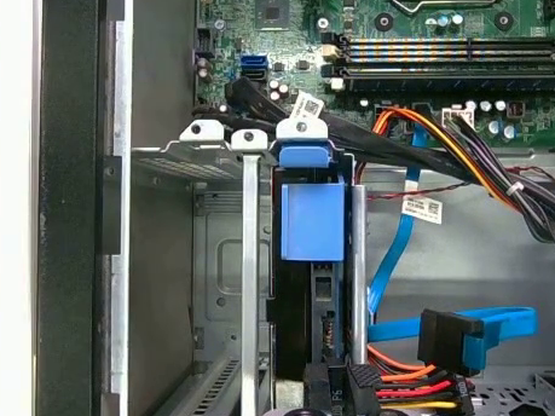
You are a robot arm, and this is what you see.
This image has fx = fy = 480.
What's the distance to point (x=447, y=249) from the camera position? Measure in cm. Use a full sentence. Seen from the camera, point (x=447, y=249) lies at a depth of 31.1 cm.
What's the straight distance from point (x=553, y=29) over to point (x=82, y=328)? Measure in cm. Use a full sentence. The Euclidean distance from point (x=553, y=29) to point (x=82, y=328) measures 30.9 cm.
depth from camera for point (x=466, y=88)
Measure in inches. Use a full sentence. Point (x=466, y=88) lies at roughly 11.1 in from the camera.
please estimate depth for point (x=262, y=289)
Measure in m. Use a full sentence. In this image, the depth of point (x=262, y=289) is roughly 0.172 m.
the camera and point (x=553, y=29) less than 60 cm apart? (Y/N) Y.
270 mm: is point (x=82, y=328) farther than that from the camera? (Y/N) N.
